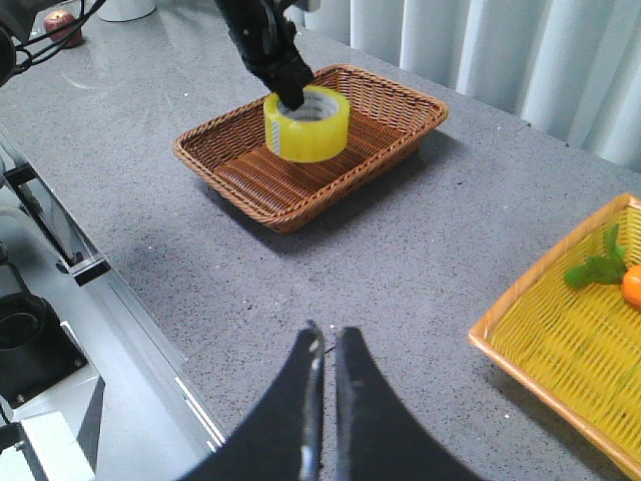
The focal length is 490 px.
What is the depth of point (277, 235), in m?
0.628
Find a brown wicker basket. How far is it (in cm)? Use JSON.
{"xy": [281, 192], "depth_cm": 67.2}
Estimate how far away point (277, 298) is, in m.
0.557
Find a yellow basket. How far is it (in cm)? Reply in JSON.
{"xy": [568, 343], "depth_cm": 48.6}
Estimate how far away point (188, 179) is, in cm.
72.3
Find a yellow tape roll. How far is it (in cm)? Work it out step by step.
Pixel: (310, 132)
Edges: (265, 123), (348, 123)
Apparent size = 348 - 265 = 83 px
Real size ~ 10.6 cm
Distance from the camera = focal length * real size / apparent size = 490 * 10.6 / 83 = 62.6 cm
